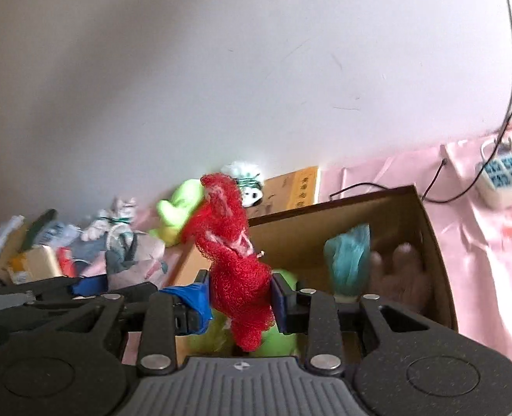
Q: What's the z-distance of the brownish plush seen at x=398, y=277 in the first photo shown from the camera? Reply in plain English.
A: Estimated at 299 mm.
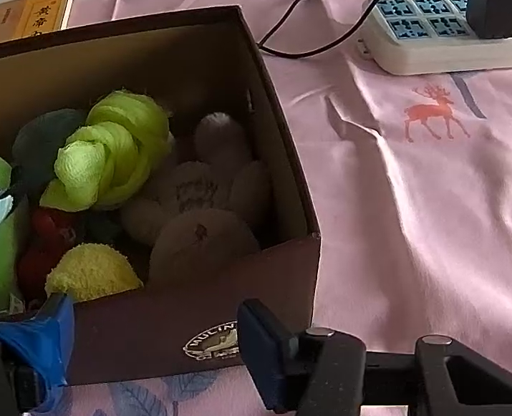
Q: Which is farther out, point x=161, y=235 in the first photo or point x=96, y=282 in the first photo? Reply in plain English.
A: Point x=161, y=235 in the first photo is the more distant one.
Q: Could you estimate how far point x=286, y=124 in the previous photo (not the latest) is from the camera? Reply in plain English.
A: Its depth is about 589 mm.
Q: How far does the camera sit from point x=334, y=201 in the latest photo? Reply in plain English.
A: Around 372 mm.
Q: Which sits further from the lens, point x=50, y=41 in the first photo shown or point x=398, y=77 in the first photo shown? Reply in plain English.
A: Probably point x=50, y=41 in the first photo shown.
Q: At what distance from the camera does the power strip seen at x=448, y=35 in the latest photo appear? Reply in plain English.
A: The depth is 447 mm.
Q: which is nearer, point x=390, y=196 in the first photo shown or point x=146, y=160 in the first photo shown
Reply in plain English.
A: The closer one is point x=390, y=196 in the first photo shown.
